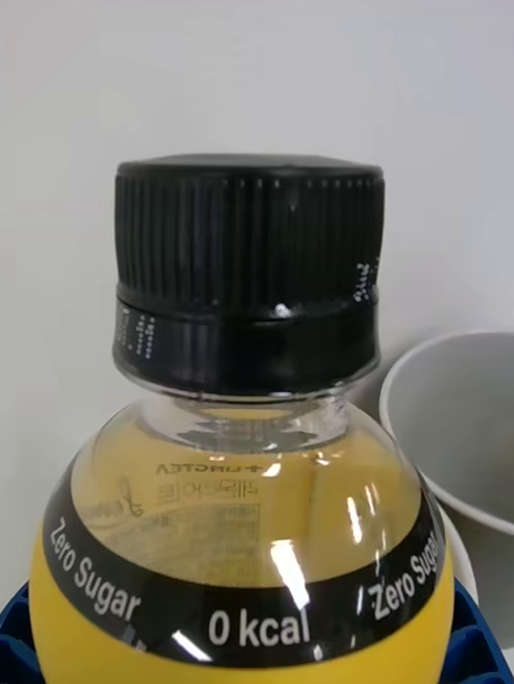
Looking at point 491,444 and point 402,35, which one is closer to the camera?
point 402,35

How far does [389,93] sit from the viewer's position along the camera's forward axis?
34.8 centimetres

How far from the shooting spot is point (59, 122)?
263 mm

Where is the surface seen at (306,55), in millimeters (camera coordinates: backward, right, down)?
(-314, 29, -170)

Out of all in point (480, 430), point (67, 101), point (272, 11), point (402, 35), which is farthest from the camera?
point (480, 430)

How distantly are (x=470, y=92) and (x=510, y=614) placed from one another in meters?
0.393

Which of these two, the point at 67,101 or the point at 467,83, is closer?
the point at 67,101

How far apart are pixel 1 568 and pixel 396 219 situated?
0.350 m

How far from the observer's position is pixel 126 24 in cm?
26.6

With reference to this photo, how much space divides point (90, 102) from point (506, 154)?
313mm

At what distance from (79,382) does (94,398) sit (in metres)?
0.014

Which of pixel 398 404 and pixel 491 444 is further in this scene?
pixel 491 444

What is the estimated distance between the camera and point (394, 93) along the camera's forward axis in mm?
350

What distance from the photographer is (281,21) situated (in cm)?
30.2

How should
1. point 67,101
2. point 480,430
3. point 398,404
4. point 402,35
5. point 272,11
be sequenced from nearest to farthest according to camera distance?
point 67,101
point 272,11
point 402,35
point 398,404
point 480,430

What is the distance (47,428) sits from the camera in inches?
11.40

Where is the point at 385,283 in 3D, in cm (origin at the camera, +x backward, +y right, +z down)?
(-39.8, 9.8, -4.4)

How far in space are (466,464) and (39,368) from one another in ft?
1.308

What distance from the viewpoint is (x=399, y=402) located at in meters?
0.426

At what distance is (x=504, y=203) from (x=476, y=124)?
7.6 cm

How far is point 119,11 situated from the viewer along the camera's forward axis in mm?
264

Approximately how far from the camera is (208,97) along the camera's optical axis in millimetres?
295

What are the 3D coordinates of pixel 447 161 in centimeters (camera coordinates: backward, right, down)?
(-38.3, 13.9, -13.1)
